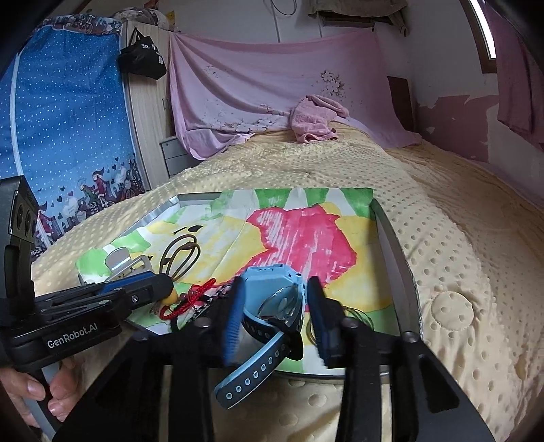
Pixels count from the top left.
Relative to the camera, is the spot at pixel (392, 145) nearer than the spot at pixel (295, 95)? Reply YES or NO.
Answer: YES
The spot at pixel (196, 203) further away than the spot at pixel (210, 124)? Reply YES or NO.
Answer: NO
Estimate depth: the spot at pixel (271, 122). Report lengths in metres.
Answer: 1.159
